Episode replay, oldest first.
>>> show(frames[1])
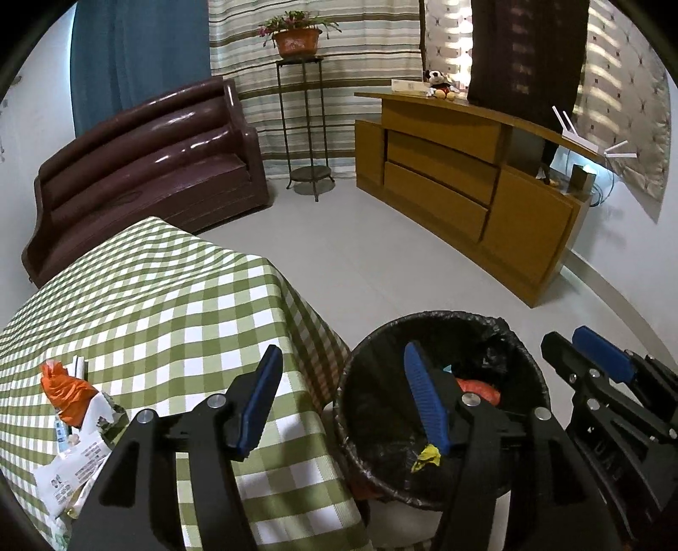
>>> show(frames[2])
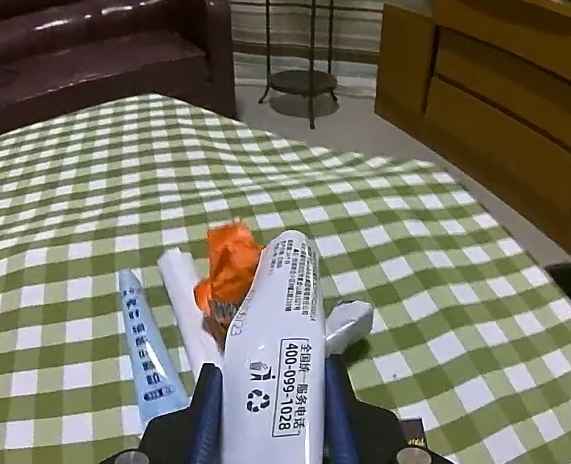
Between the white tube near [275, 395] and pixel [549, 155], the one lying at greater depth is pixel [549, 155].
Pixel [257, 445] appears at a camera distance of 10.4 centimetres.
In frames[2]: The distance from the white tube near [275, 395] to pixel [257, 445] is 1.4 centimetres.
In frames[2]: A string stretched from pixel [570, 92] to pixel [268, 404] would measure 123.0 centimetres.
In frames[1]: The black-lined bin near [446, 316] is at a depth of 28.5 centimetres.
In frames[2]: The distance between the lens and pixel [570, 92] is 98.2 centimetres.
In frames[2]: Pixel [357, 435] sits 8.6 centimetres from the camera.
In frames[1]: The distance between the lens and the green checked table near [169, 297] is 20.0 centimetres.
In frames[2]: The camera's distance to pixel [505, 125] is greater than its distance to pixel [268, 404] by 113.1 centimetres.
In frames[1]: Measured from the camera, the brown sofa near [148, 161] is 126.3 centimetres away.
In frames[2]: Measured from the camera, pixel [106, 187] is 33.7 centimetres away.
